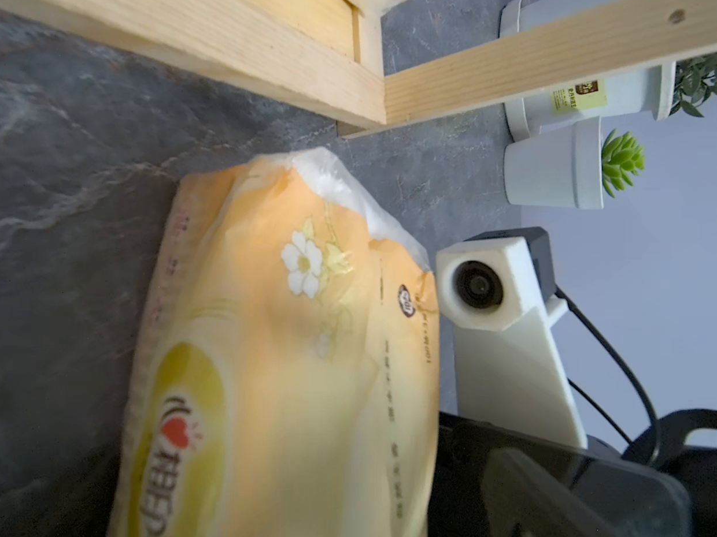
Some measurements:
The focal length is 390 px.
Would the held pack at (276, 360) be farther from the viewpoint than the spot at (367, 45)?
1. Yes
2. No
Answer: 2
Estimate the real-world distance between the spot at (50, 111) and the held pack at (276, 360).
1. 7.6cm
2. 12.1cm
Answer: 1
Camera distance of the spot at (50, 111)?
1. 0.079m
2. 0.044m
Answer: 1
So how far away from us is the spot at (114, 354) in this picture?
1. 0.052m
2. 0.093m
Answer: 2
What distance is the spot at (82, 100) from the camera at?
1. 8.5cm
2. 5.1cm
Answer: 1
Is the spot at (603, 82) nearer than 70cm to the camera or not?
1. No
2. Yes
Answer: 2
